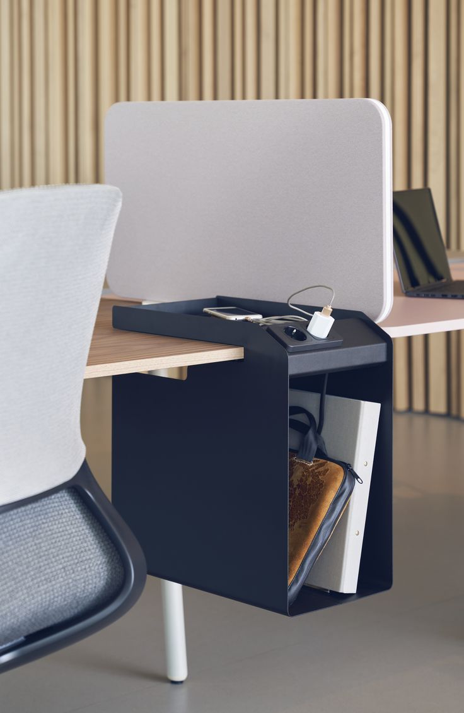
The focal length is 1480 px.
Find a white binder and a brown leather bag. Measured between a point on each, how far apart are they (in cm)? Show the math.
White binder: pixel (356, 452), depth ≈ 238.6 cm
Brown leather bag: pixel (314, 498), depth ≈ 237.9 cm
Gap in the image plane ≈ 10.0 cm
Depth gap = 238.6 - 237.9 = 0.7 cm
Straight-line distance = sqrt(gap in the image plane^2 + depth gap^2) = sqrt(10.0^2 + 0.7^2) = 10.0 cm
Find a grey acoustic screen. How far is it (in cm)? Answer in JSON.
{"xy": [252, 199], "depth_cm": 265.7}
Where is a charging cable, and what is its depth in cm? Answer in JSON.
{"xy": [316, 317], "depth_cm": 229.2}
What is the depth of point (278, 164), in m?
2.60
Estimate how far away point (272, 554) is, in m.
2.32
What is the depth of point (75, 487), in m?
1.91
